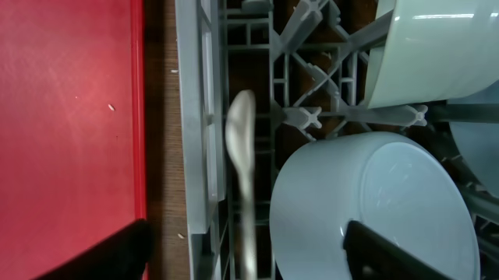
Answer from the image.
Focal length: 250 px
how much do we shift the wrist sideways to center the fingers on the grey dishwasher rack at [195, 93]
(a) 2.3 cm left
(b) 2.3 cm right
(a)

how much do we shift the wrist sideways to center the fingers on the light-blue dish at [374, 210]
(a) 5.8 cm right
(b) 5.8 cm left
(a)

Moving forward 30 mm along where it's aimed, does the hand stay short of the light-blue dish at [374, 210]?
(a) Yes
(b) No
(b)

